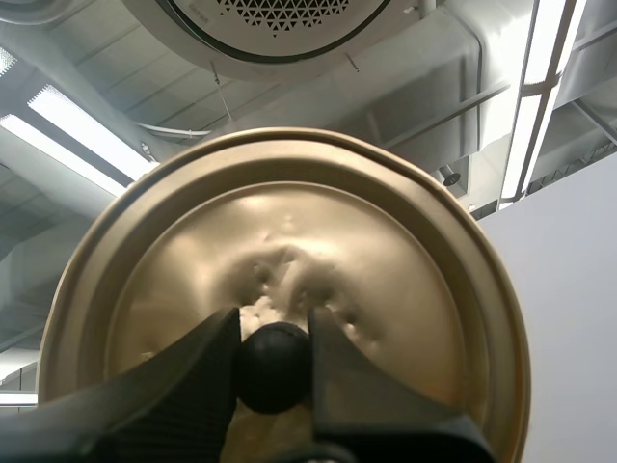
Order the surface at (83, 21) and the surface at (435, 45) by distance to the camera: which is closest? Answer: the surface at (83, 21)
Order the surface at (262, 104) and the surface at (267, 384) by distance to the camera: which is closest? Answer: the surface at (267, 384)
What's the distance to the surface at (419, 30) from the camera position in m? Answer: approx. 1.51 metres
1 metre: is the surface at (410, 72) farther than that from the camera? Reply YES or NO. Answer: YES
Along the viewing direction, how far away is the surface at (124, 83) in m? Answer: approx. 1.46 metres
